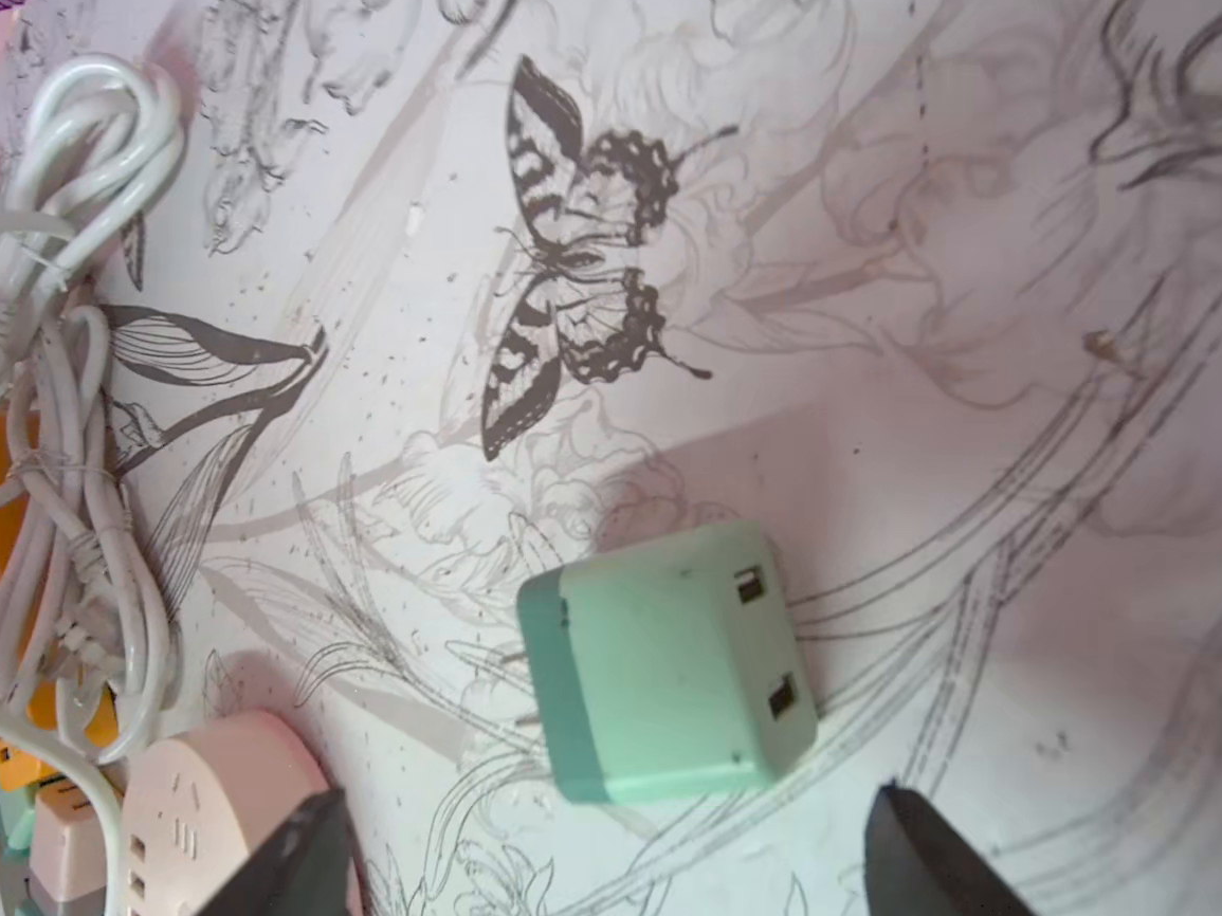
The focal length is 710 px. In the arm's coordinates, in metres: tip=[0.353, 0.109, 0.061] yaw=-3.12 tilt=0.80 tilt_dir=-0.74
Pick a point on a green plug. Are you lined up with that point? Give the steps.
Green plug: pixel (663, 666)
Spot straight below the gripper: (698, 777)
Offset right in the picture ≈ -0.007 m
Offset up in the picture ≈ 0.016 m
Picture right, in the arm's axes = (cos(yaw), sin(yaw)) = (cos(-3.12), sin(-3.12)) = (-1.000, -0.022)
Picture up, in the arm's axes = (-sin(yaw), cos(yaw)) = (0.022, -1.000)
Move = offset right * picture right + offset up * picture up = -0.007 * (-1.000, -0.022) + 0.016 * (0.022, -1.000) = (0.007, -0.016) m
Target = tip + move = (0.353, 0.109) + (0.007, -0.016) = (0.360, 0.093) m
Length of the move = sqrt(0.007^2 + (-0.016)^2) = 0.017 m
Lined up (within 0.02 m)? 0.017 < 0.02, so yes
